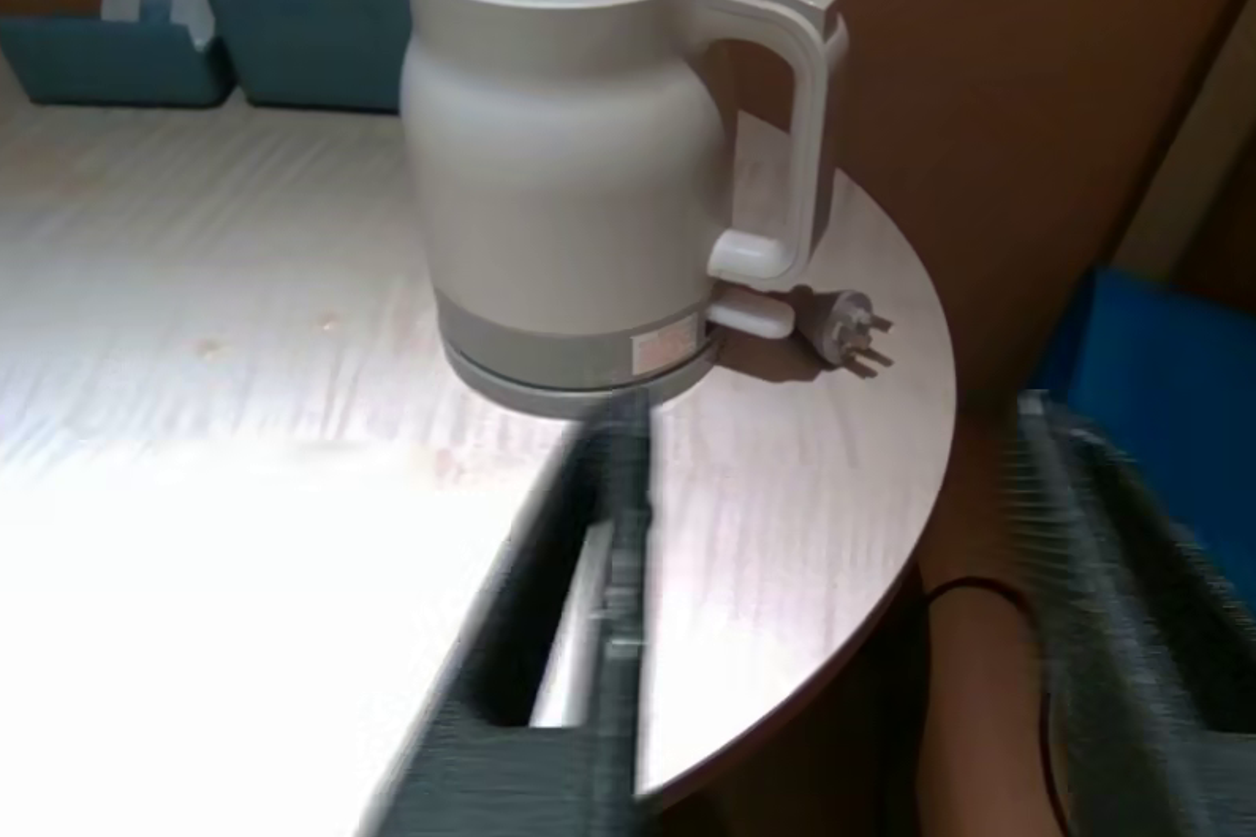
**Question:** When adding a border on one side to centre the grey-blue tissue box at (x=86, y=59), which side gets the border, left or right?
**Answer:** left

**Question:** Measured horizontally, which side edge of the photo is a shorter distance from the grey-blue tissue box at (x=86, y=59): left or right?
**Answer:** left

